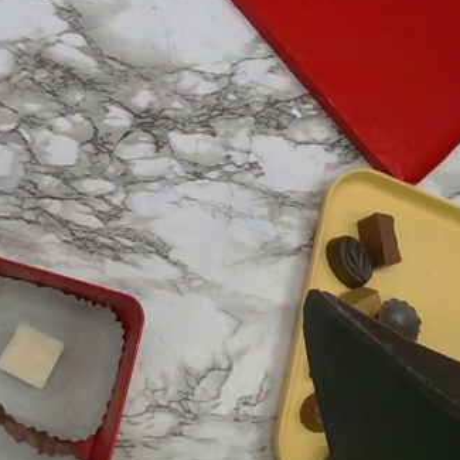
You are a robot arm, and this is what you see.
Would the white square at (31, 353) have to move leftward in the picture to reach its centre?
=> no
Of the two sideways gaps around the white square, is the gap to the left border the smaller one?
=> yes
